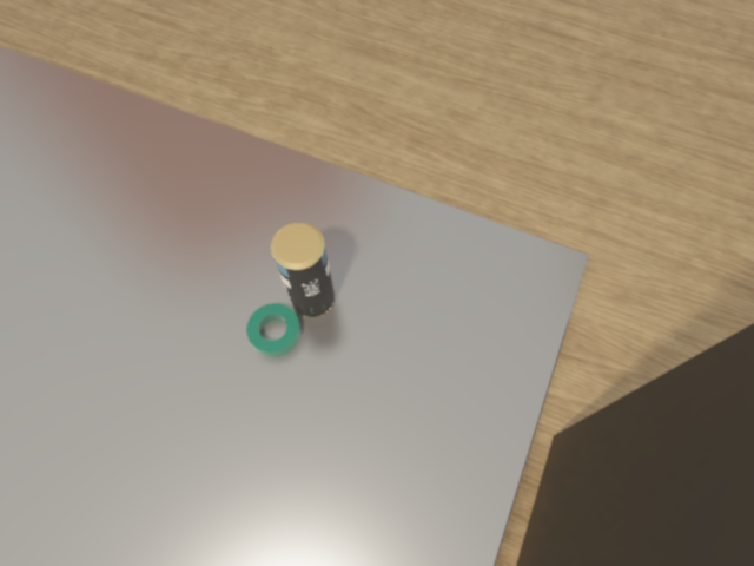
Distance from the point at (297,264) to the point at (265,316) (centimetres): 12.6 cm
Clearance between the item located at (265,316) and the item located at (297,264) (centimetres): 0.5 cm
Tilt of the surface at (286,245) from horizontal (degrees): 0 degrees
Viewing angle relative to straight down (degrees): 25 degrees
